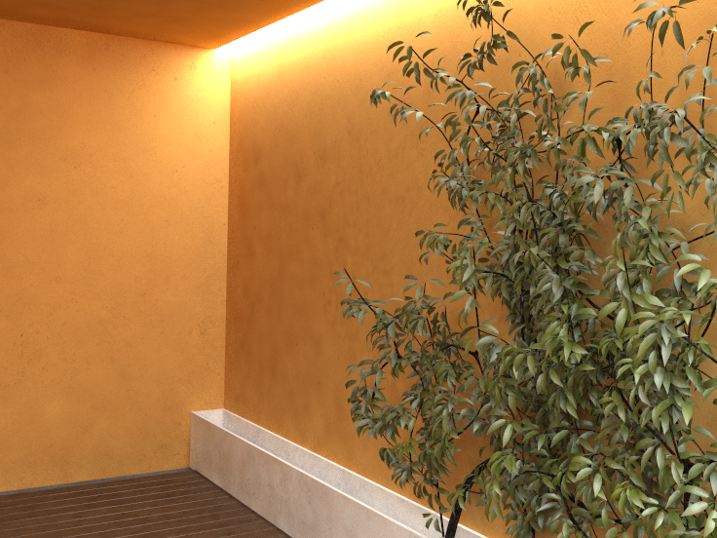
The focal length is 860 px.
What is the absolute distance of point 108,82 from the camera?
5.85 m

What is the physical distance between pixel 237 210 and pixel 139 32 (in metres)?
1.36

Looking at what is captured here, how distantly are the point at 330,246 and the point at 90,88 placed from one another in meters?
2.10

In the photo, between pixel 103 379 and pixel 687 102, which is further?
pixel 103 379

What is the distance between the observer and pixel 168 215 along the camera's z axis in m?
6.10

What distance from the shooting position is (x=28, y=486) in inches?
226

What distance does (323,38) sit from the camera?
506 cm

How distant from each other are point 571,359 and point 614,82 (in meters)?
1.06

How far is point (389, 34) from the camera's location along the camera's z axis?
4447mm

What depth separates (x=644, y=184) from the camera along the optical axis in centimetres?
301

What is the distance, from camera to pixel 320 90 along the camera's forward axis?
510 cm

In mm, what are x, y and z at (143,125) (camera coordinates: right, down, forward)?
(-1476, -990, 5984)

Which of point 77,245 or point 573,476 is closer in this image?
point 573,476

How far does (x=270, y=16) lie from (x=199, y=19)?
48cm

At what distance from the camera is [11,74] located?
18.2 feet

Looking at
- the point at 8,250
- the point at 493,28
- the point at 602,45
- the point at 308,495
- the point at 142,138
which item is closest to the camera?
the point at 602,45

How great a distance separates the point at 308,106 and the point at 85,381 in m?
2.40

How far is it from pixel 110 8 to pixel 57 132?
100cm

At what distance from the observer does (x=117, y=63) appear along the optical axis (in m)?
5.87

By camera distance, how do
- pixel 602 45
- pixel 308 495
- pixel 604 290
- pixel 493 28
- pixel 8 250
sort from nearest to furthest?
pixel 604 290 → pixel 602 45 → pixel 493 28 → pixel 308 495 → pixel 8 250

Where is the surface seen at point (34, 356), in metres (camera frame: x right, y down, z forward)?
(-2.10, 0.56, 5.70)

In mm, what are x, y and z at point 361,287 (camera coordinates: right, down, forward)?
(20, 97, 4690)

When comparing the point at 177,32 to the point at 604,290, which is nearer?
the point at 604,290
